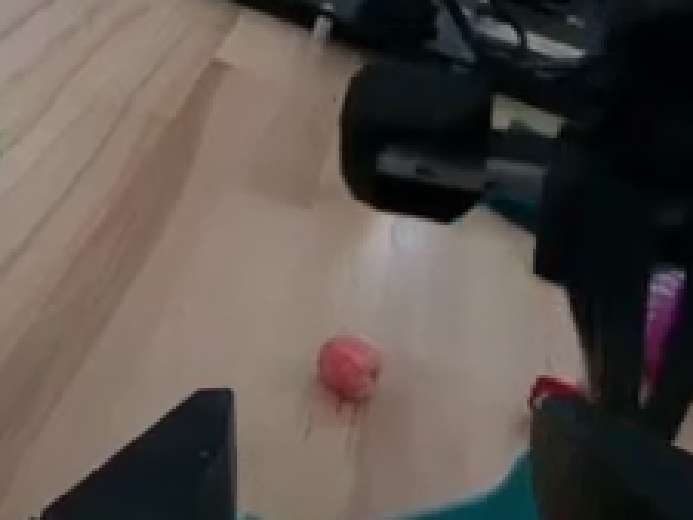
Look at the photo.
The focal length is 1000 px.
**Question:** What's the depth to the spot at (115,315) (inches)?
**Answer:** 16.2

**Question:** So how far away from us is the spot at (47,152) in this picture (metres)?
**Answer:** 0.497

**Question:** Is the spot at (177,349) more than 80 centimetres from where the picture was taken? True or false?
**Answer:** False.

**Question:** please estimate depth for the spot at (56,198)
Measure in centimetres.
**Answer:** 46.5

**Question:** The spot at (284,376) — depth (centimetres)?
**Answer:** 41.5

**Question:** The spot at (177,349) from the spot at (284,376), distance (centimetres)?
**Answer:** 4.6

